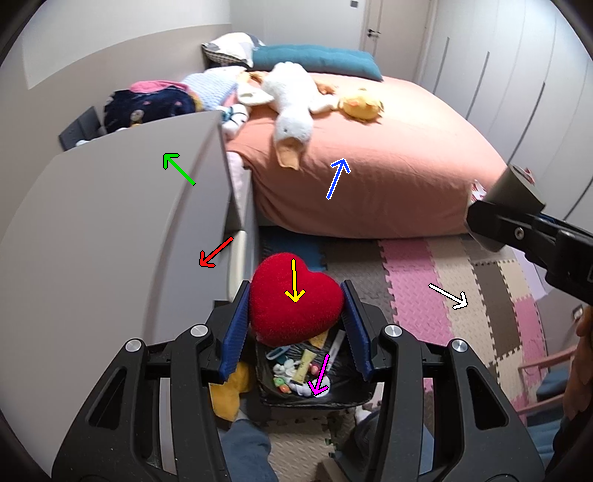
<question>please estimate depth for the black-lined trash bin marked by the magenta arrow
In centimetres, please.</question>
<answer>From the viewpoint of this photo, the black-lined trash bin marked by the magenta arrow is 65.0 centimeters away.</answer>
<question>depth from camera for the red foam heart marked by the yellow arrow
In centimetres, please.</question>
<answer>The depth at the red foam heart marked by the yellow arrow is 9.9 centimeters.</answer>
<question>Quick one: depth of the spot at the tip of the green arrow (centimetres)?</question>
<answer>In this image, the depth of the spot at the tip of the green arrow is roughly 24.4 centimeters.</answer>
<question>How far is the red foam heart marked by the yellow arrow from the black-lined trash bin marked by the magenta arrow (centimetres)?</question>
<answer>The red foam heart marked by the yellow arrow and the black-lined trash bin marked by the magenta arrow sit about 75.6 centimeters from each other.</answer>
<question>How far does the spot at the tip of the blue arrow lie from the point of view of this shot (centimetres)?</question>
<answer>The estimated depth of the spot at the tip of the blue arrow from the camera is 77.0 centimeters.</answer>
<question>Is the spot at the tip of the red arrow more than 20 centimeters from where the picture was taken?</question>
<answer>Yes</answer>
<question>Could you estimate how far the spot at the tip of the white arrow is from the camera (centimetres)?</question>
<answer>Along the camera's viewing axis, the spot at the tip of the white arrow is 87.8 centimeters out.</answer>
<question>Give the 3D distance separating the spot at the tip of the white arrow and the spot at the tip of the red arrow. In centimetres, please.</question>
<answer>Taking depth into account, the spot at the tip of the white arrow and the spot at the tip of the red arrow are 117.9 centimeters apart.</answer>
